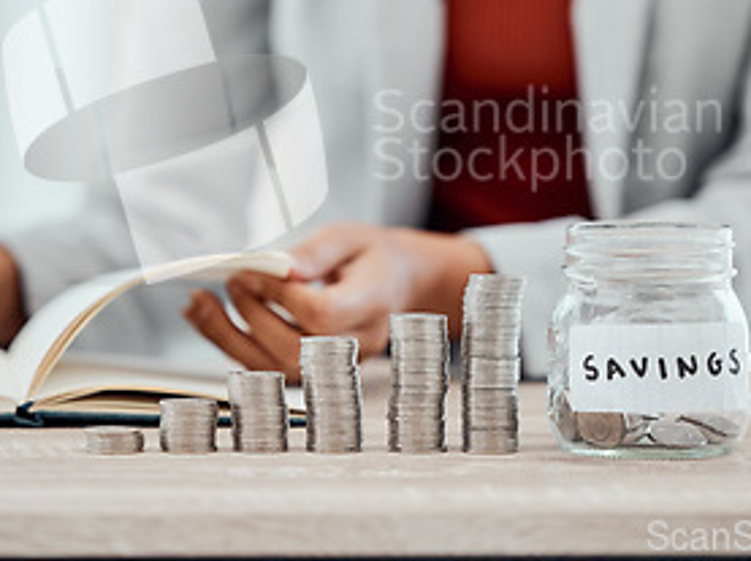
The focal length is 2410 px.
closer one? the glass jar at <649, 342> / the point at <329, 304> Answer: Should be the glass jar at <649, 342>.
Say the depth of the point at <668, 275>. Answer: 88.6 cm from the camera.
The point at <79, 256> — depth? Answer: Roughly 128.5 cm.
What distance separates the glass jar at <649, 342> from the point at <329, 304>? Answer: Around 22.1 cm, point to point.
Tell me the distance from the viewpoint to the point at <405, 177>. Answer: The point at <405, 177> sits about 143.3 cm away.
